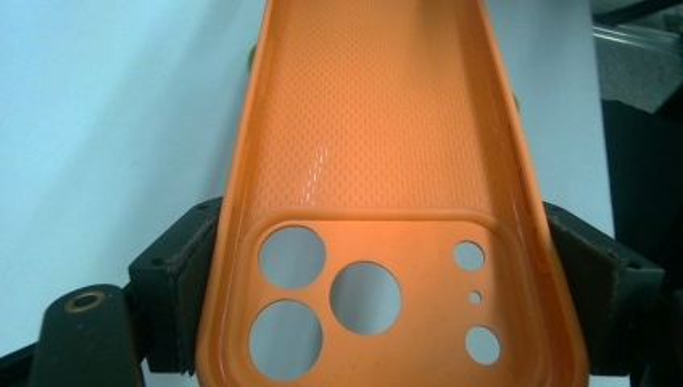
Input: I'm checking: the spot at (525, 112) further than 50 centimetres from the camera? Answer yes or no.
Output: No
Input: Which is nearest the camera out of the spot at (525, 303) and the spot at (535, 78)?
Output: The spot at (525, 303)
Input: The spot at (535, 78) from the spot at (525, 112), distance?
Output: About 3.1 centimetres
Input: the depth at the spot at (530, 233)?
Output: About 7.6 centimetres
